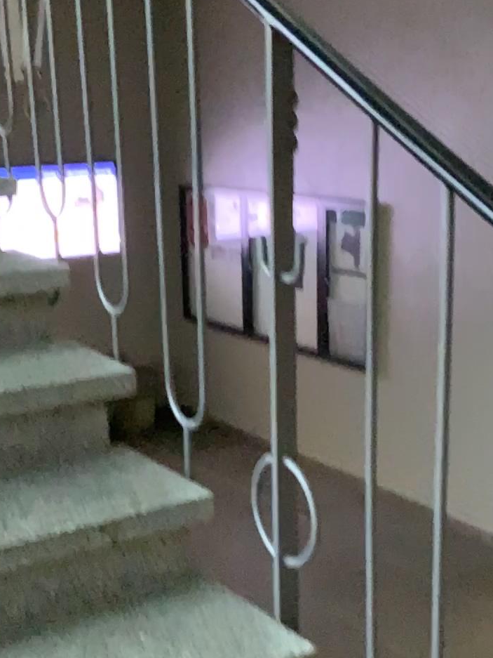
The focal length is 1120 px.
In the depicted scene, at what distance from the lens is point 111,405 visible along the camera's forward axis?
221cm

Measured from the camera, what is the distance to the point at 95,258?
7.58ft

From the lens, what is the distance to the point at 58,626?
177cm

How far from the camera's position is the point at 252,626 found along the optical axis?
177 centimetres

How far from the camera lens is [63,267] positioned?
2.29 metres

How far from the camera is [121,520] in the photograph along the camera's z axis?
5.89ft

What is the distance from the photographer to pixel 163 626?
1.78 metres

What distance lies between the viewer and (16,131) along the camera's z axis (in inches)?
100
